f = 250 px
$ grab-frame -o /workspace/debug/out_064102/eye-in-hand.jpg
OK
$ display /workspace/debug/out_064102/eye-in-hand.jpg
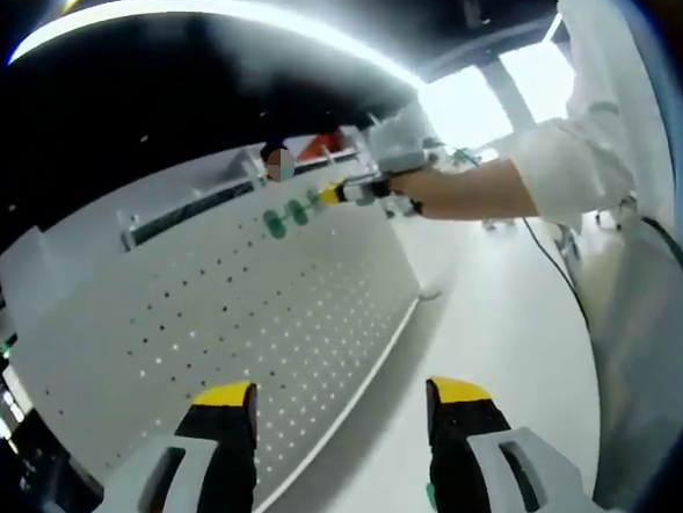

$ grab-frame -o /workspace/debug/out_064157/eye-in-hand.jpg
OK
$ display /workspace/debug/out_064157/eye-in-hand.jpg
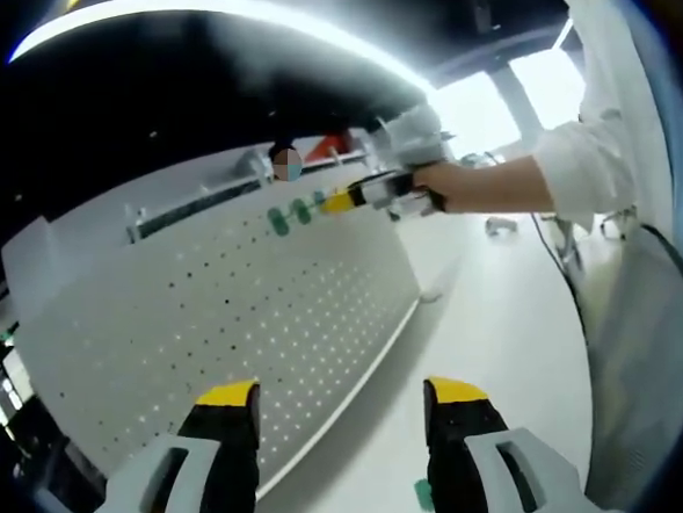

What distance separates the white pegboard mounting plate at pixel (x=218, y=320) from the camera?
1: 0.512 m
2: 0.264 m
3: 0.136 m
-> 2: 0.264 m
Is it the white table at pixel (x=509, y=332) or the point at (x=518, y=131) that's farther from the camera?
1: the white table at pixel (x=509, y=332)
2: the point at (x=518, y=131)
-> 2: the point at (x=518, y=131)
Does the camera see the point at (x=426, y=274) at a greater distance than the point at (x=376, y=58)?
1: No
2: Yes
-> 1: No
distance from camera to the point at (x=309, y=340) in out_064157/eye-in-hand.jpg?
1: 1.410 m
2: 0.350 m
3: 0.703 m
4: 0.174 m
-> 2: 0.350 m
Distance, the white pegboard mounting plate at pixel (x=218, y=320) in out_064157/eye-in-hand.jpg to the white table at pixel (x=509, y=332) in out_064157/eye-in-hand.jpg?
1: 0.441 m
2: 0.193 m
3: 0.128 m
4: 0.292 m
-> 1: 0.441 m
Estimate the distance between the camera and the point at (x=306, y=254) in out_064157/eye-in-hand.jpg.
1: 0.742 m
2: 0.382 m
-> 2: 0.382 m
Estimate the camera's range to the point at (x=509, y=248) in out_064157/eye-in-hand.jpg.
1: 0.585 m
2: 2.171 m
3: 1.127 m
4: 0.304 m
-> 1: 0.585 m
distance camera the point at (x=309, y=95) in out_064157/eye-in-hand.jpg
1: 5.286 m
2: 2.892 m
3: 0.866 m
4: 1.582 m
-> 2: 2.892 m
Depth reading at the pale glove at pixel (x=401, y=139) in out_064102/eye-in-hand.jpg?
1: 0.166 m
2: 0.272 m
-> 2: 0.272 m
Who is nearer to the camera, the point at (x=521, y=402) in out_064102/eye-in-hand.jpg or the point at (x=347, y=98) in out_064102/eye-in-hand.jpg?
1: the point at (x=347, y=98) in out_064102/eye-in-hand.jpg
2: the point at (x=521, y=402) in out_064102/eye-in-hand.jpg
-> 2: the point at (x=521, y=402) in out_064102/eye-in-hand.jpg
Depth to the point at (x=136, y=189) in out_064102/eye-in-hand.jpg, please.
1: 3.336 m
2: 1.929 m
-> 2: 1.929 m
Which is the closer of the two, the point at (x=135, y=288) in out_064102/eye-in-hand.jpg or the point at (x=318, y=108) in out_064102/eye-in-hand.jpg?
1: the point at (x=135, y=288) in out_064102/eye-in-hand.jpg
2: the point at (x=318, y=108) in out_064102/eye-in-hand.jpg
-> 1: the point at (x=135, y=288) in out_064102/eye-in-hand.jpg
